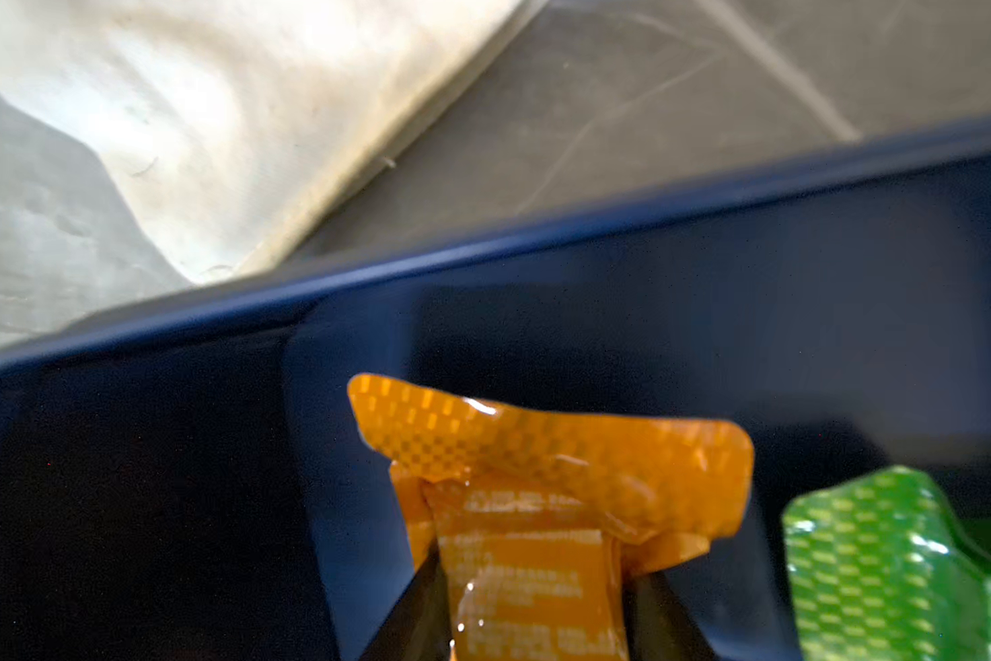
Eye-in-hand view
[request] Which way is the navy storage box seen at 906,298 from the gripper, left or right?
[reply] right
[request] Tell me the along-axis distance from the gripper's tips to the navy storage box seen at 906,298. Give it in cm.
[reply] 1.7
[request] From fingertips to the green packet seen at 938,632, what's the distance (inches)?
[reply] 2.8
